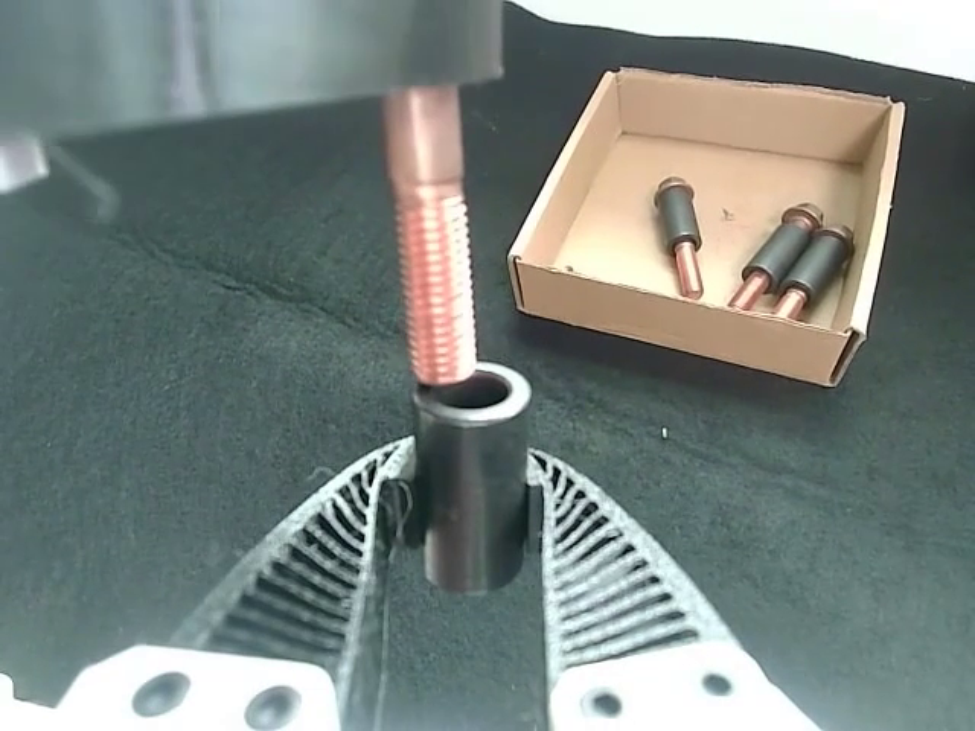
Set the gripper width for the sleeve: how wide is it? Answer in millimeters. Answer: 19
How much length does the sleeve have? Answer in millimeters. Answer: 41
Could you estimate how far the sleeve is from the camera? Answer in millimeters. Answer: 119
